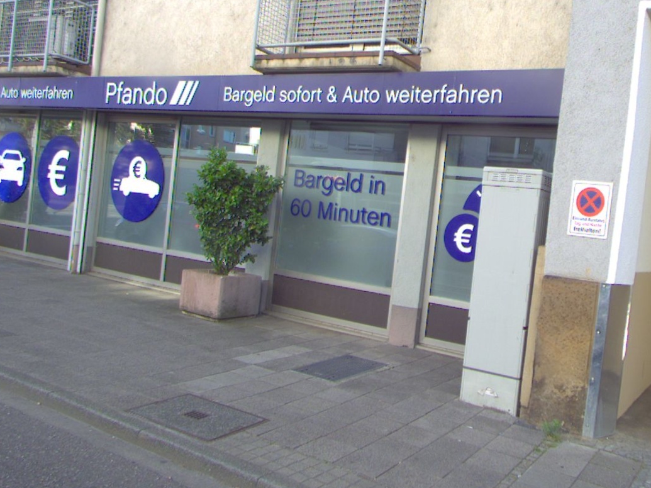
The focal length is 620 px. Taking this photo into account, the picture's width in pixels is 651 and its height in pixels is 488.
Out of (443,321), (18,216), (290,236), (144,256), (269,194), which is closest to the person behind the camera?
(443,321)

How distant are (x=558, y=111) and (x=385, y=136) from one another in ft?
11.1

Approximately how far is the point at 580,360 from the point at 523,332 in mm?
496

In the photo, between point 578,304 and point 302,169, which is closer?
point 578,304

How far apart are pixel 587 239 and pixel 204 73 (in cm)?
624

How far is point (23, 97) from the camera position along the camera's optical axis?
10.7 meters

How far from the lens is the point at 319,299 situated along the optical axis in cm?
771

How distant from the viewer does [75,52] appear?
412 inches

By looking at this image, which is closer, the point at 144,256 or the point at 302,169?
the point at 302,169

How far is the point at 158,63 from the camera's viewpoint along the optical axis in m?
9.53

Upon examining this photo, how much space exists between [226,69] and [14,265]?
5016mm

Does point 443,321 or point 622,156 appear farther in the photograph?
point 443,321

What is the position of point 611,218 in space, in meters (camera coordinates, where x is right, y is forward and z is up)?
(2.09, 4.29, 0.18)

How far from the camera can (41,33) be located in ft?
34.5

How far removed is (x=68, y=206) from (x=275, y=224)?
4.44 meters

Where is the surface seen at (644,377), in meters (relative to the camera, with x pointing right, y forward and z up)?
(3.18, 5.80, -1.28)

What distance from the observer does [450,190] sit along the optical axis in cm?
696

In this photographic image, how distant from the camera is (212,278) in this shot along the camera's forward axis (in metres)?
7.47

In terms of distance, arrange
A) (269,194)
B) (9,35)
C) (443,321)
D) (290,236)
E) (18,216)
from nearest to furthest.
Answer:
1. (443,321)
2. (269,194)
3. (290,236)
4. (9,35)
5. (18,216)

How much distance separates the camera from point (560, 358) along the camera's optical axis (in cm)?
442

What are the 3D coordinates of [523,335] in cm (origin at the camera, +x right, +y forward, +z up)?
(155, 468, -69)

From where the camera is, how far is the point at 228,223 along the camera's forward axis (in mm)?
7651

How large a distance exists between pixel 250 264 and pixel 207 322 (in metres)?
1.07
